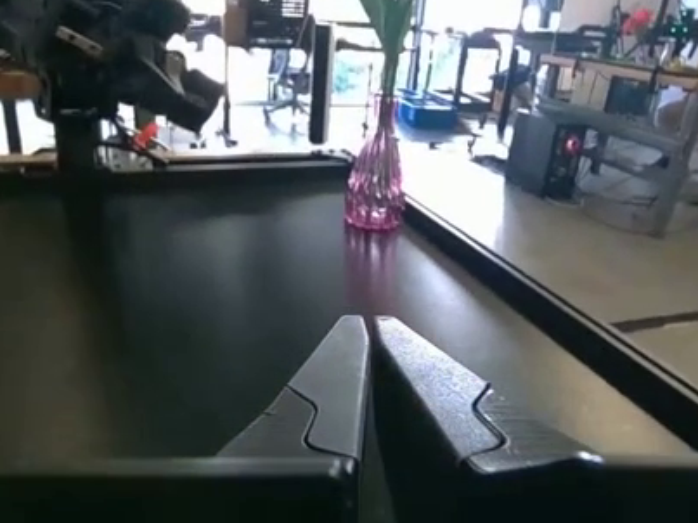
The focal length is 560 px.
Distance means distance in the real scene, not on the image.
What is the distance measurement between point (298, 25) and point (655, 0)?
248.0 centimetres

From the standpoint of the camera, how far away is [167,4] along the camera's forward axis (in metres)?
0.524

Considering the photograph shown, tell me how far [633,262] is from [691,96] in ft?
3.094

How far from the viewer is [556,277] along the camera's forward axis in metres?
2.537

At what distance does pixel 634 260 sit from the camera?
109.79 inches

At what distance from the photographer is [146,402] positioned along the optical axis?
33.3cm

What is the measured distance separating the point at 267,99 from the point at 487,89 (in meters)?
2.062

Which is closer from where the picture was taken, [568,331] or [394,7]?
[568,331]

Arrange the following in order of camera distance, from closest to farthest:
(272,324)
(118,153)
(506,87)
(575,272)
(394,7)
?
(272,324) → (394,7) → (118,153) → (575,272) → (506,87)

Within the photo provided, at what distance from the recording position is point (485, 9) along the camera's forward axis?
481.9cm

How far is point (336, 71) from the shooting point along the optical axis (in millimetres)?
4639

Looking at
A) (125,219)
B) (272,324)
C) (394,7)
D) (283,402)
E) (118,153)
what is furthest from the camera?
(118,153)

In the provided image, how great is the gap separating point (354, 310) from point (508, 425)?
0.392m

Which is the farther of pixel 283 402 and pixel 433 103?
pixel 433 103

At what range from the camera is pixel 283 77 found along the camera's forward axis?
4709 mm

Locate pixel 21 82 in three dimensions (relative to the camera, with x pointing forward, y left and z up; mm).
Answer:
(1515, 916, 502)

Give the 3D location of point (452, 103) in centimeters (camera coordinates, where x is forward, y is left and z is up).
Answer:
(517.9, -95.0, 145.9)

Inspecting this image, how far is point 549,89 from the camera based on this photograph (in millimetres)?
3839

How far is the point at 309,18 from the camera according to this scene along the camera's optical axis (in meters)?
4.043

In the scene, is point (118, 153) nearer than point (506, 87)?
Yes

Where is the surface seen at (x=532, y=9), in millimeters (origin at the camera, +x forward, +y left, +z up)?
(4109, -1340, 1844)

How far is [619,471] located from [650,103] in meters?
3.679

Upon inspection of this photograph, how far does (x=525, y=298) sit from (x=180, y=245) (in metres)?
0.326
